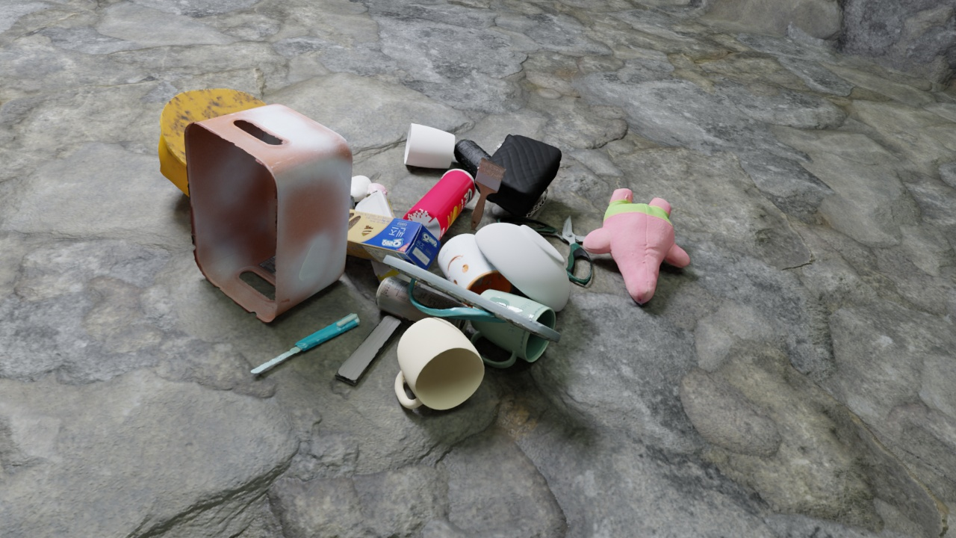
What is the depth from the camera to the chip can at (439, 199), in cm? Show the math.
Edge pixels: (466, 171), (423, 225)
True span parallel to the image plane ≈ 11.9 cm
Span in pixels = sqrt((466 - 423)^2 + (225 - 171)^2) = 69 px
Focal length ≈ 690 px
Depth = focal length * true span / span in pixels = 690 * 11.9 / 69 = 119.0 cm
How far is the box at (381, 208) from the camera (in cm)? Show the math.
Edge pixels: (370, 184), (396, 274)
True span parallel to the image plane ≈ 15.5 cm
Span in pixels = sqrt((396 - 370)^2 + (274 - 184)^2) = 94 px
Depth = focal length * true span / span in pixels = 690 * 15.5 / 94 = 113.8 cm
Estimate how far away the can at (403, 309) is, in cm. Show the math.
Edge pixels: (377, 287), (465, 324)
True span parallel to the image plane ≈ 14.0 cm
Span in pixels = sqrt((465 - 377)^2 + (324 - 287)^2) = 95 px
Depth = focal length * true span / span in pixels = 690 * 14.0 / 95 = 101.7 cm
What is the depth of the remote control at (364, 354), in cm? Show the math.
Edge pixels: (392, 316), (342, 381)
True span parallel to the image plane ≈ 11.5 cm
Span in pixels = sqrt((392 - 342)^2 + (381 - 316)^2) = 82 px
Depth = focal length * true span / span in pixels = 690 * 11.5 / 82 = 96.8 cm
